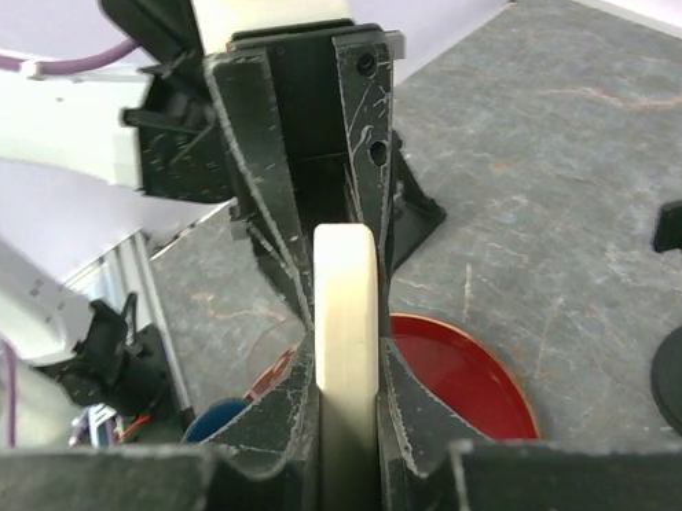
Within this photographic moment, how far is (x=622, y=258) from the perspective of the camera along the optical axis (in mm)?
484

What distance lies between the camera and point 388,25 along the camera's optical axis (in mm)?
820

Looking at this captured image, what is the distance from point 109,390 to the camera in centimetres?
54.6

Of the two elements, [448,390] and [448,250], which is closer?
[448,390]

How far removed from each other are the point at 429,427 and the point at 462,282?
1.553 feet

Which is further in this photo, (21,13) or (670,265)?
(21,13)

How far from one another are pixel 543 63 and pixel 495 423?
1.587 feet

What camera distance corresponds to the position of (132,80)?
0.321m

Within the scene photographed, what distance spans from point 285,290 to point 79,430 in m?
0.553

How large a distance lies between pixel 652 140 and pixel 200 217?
2.076 ft

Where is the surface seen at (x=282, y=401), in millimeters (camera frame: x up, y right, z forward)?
(-27, -11, 98)

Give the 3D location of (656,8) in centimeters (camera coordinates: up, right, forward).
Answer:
(30.8, 39.3, 66.0)

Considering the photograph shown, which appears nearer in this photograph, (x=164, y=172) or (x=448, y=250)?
(x=164, y=172)

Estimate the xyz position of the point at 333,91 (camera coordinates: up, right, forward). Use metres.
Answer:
(0.065, -0.003, 0.217)

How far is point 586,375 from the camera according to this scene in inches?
17.14

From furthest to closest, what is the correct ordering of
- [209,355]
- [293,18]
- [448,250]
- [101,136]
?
1. [209,355]
2. [448,250]
3. [101,136]
4. [293,18]

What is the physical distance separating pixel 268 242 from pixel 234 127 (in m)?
0.046

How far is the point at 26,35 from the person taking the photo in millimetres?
645

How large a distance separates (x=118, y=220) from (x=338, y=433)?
2.664 ft

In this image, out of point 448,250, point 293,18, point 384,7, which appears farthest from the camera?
point 384,7

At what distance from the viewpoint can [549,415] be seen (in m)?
0.429

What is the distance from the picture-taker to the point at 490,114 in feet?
2.222

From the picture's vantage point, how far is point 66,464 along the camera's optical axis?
3.4cm
